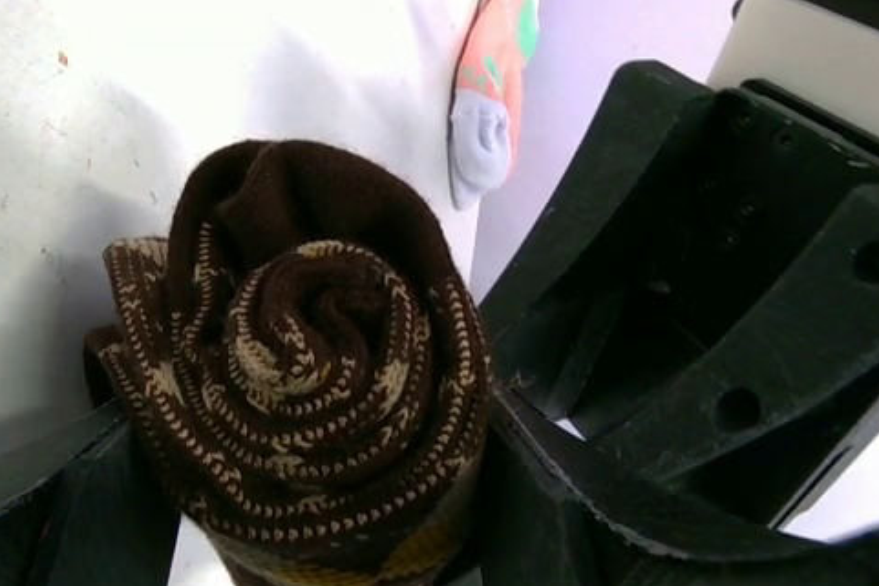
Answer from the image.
Would light from a torch held at the knit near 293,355 have to travel right or left across the picture to reach the sock near 503,33?
right
If the image were cropped to keep only x >= width / 2, would the knit be cut out?
yes
When painting this scene from back to front, would the knit be painted after the sock near 503,33?
yes
Would it be a mistake to say the knit is farther from the camera than the sock near 503,33?
yes
